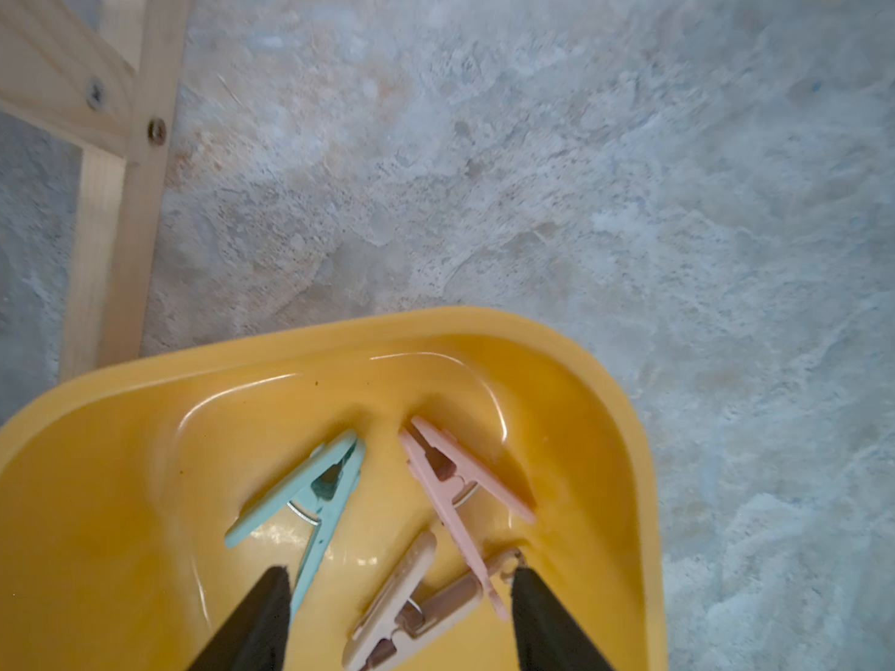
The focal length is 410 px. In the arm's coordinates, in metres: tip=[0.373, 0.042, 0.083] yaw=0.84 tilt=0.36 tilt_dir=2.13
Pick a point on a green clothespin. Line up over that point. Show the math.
Green clothespin: at (316, 495)
Going straight down, the gripper lands at: (391, 469)
Offset right in the picture ≈ -0.028 m
Offset up in the picture ≈ -0.003 m
Picture right, in the arm's axes = (cos(yaw), sin(yaw)) = (cos(0.84), sin(0.84)) = (0.667, 0.745)
Picture up, in the arm's axes = (-sin(yaw), cos(yaw)) = (-0.745, 0.667)
Move = offset right × picture right + offset up × picture up = -0.028 × (0.667, 0.745) + (-0.003) × (-0.745, 0.667) = (-0.016, -0.023) m
New position = tip + move = (0.373, 0.042) + (-0.016, -0.023) = (0.357, 0.019) m
Length of the move = √((-0.016)² + (-0.023)²) = 0.028 m
Lined up to begin with (within 0.02 m)? 0.028 ≥ 0.02, so no
